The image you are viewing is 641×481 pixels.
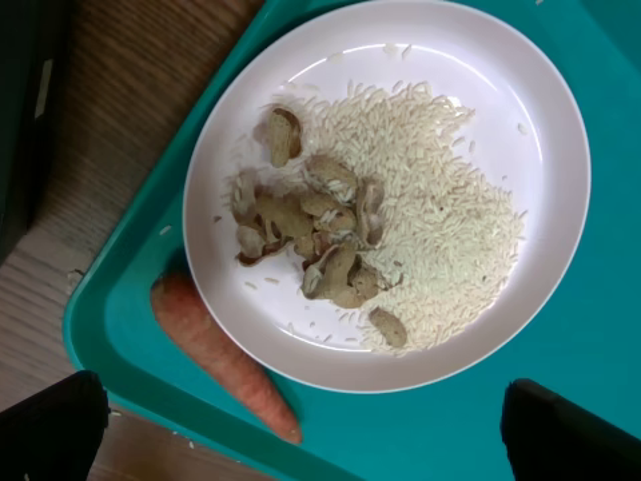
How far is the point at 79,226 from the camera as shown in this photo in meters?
0.203

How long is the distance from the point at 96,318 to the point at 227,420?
0.311ft

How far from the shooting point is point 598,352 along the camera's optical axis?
0.886ft

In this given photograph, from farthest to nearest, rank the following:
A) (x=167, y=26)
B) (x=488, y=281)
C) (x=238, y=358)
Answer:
1. (x=488, y=281)
2. (x=238, y=358)
3. (x=167, y=26)

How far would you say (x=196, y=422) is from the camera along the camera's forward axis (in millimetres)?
239

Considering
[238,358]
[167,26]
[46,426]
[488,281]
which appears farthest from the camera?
[488,281]

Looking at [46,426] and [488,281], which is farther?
[488,281]

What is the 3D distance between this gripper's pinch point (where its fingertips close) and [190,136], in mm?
123

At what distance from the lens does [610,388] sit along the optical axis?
28.2 centimetres

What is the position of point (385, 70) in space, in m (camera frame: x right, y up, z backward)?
(0.028, 0.074, -0.188)

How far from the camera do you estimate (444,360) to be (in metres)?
0.237

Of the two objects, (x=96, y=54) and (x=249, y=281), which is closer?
(x=96, y=54)

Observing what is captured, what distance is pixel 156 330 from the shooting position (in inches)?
8.87

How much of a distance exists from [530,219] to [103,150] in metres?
0.209

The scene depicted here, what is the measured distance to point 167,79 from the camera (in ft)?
0.606

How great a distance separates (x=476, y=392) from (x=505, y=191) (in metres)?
0.129

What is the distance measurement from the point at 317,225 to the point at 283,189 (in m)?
0.023

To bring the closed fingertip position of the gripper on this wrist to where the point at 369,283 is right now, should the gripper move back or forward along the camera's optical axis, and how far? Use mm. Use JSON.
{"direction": "forward", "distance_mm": 110}

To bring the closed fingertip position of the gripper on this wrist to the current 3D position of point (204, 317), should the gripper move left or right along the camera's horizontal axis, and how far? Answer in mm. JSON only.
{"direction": "left", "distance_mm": 49}

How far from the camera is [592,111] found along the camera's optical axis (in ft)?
0.695

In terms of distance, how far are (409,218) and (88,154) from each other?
0.148 metres

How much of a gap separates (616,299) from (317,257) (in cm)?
18.6

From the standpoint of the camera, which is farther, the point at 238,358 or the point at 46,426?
the point at 238,358

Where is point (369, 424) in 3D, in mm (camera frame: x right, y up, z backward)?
(30, -114, -269)

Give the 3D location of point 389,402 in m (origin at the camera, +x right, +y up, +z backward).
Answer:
(0.042, -0.099, -0.264)

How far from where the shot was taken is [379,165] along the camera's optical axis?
195 mm

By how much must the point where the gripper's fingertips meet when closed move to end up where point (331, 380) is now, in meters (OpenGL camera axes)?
(0.010, -0.040, -0.134)
